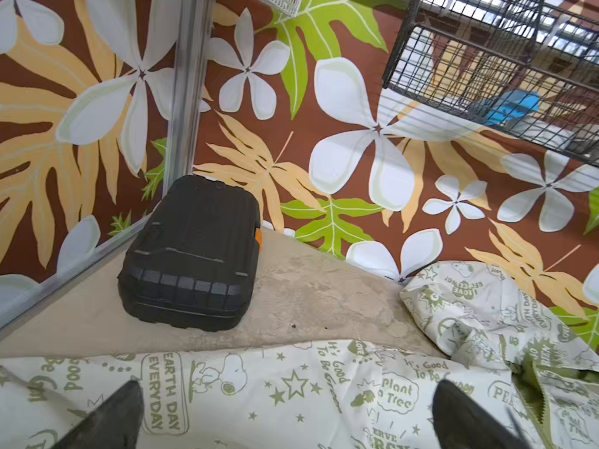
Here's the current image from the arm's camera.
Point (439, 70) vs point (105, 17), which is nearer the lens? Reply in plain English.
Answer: The nearer to the camera, of point (439, 70) and point (105, 17), is point (105, 17).
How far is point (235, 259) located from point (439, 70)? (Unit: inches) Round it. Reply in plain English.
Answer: The straight-line distance between point (235, 259) and point (439, 70) is 15 inches.
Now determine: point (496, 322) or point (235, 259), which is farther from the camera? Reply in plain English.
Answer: Given point (496, 322) and point (235, 259), the farther one from the lens is point (496, 322).
